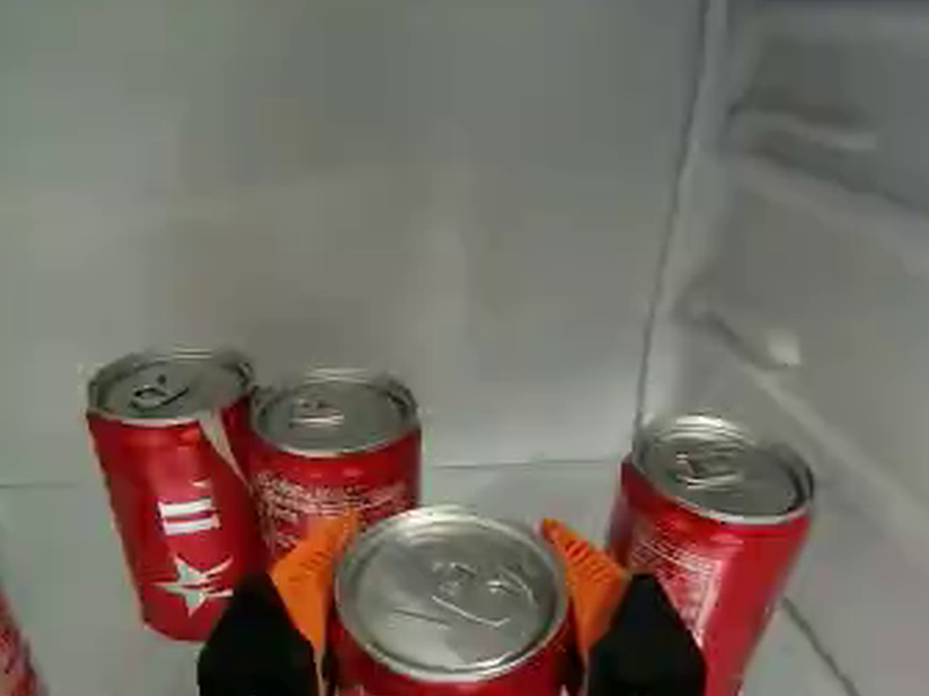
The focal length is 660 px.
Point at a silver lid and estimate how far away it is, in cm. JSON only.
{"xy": [447, 594], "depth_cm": 15.2}
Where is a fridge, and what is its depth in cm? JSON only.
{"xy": [849, 103], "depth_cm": 24.1}
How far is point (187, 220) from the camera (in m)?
0.32
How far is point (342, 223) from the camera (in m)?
0.34
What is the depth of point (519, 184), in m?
0.34
